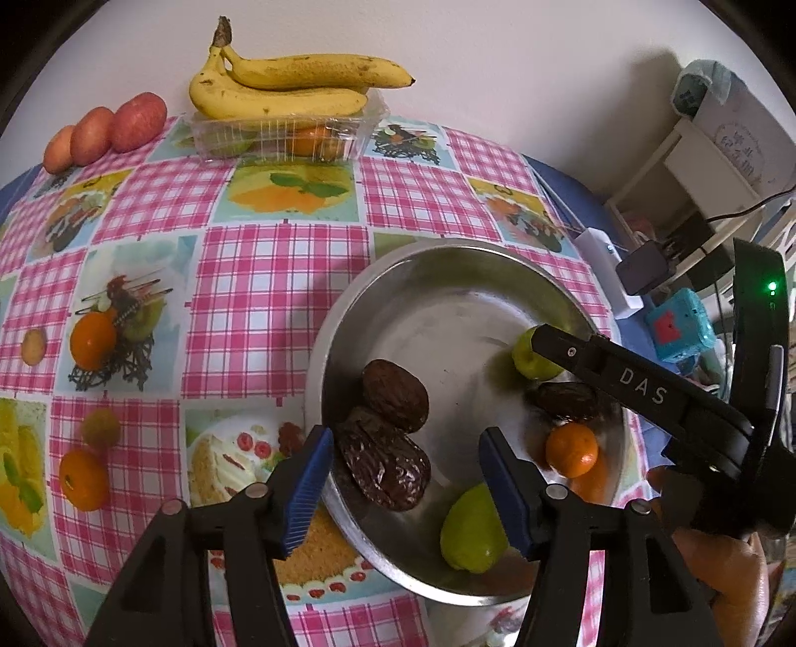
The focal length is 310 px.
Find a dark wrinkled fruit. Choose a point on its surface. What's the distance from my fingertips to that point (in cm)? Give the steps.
Where the fingertips would meet: at (402, 429), depth ~ 13.1 cm
Dark wrinkled fruit: at (396, 394), depth ~ 15.1 cm
Ahead = object depth - fingertip depth = 15.1 - 13.1 = 2.0 cm
Right of the fingertips ~ -0.3 cm
Down from the fingertips ~ -1.3 cm
Distance = sqrt(ahead**2 + right**2 + down**2) = sqrt(2.0**2 + (-0.3)**2 + (-1.3)**2) = 2.4 cm
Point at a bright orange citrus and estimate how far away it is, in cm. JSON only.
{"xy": [570, 448], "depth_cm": 17.2}
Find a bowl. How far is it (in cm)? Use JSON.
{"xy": [446, 308], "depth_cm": 21.1}
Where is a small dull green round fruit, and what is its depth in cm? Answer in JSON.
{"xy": [473, 542], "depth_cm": 12.6}
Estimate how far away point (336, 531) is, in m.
0.14
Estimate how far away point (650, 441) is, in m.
0.23
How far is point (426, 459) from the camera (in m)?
0.14
